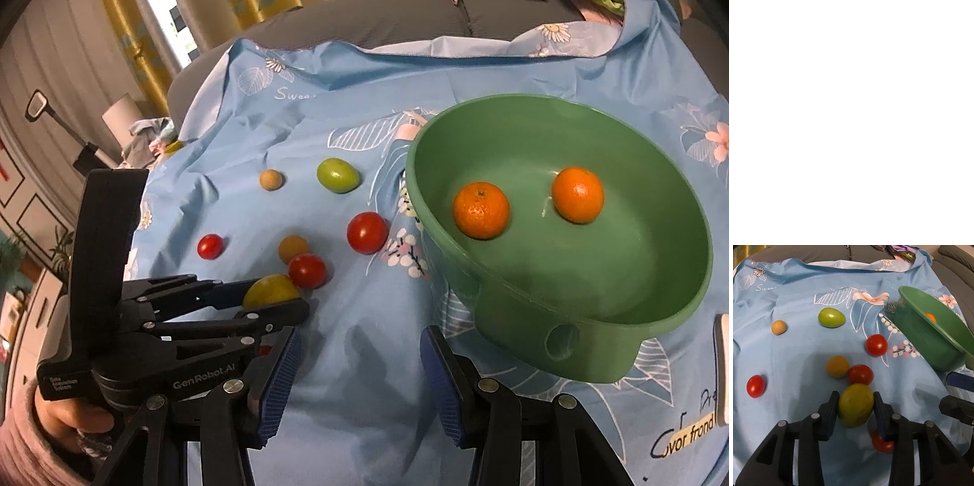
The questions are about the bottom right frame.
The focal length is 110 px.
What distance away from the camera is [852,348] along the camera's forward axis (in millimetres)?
163

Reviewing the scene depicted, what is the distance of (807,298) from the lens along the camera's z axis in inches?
6.82

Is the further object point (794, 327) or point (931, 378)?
point (794, 327)

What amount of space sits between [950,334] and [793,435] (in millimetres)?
355

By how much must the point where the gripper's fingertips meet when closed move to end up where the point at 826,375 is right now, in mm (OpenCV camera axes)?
(-37, -24, 6)

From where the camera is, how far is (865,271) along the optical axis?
1.261ft

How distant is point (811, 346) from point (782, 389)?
71 millimetres

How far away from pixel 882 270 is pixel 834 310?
460mm

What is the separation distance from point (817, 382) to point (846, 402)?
0.052m

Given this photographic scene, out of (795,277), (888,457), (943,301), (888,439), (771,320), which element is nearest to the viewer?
(888,439)

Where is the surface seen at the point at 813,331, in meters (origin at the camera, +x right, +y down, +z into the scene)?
(-0.065, -0.055, 0.170)

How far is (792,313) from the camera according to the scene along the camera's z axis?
0.166 meters

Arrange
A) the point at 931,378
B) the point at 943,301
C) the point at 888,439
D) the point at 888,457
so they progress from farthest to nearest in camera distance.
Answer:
the point at 943,301 → the point at 931,378 → the point at 888,457 → the point at 888,439

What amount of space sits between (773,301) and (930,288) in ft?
2.397

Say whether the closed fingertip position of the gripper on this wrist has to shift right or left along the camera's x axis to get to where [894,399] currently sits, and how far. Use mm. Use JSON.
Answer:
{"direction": "right", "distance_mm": 45}

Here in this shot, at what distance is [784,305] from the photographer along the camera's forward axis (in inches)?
6.17

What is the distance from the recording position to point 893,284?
0.351 m

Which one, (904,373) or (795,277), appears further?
(795,277)

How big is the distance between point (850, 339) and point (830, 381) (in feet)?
0.238

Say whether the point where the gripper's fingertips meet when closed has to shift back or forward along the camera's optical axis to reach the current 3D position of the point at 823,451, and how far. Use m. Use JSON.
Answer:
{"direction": "back", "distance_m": 0.041}

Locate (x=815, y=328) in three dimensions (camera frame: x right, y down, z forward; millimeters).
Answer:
(-64, -62, 174)

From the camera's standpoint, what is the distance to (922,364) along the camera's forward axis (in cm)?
12.7

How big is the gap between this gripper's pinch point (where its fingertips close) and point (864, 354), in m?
0.060

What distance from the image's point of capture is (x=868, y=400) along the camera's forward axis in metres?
0.096

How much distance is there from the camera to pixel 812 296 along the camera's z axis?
0.176m

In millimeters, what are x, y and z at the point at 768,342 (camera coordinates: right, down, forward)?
(-140, -38, 147)

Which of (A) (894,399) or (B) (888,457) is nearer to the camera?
(B) (888,457)
